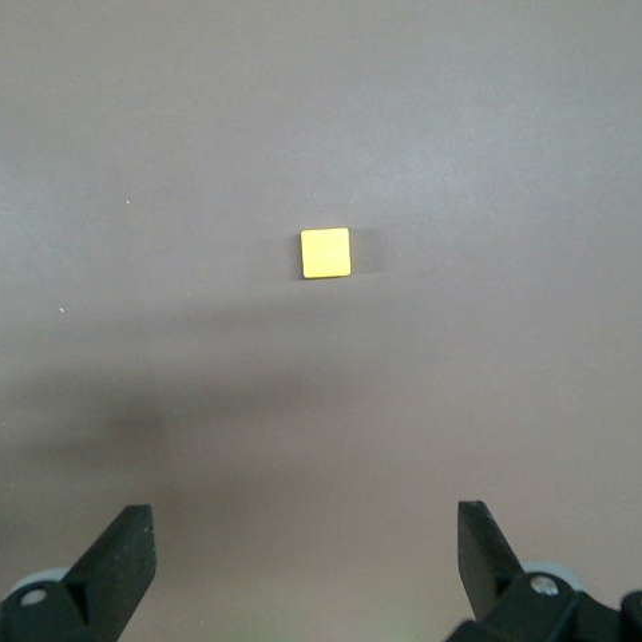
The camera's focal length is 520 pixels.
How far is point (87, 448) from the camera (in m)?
0.639
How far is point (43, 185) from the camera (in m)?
0.585
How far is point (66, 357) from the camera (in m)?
0.620
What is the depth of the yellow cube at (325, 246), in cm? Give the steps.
Actual size ~ 5.1 cm
Edge pixels: (324, 229), (327, 277)
Apparent size = sqrt((327 - 324)**2 + (277 - 229)**2) = 48 px
Depth = focal length * actual size / apparent size = 520 * 5.1 / 48 = 55.2 cm
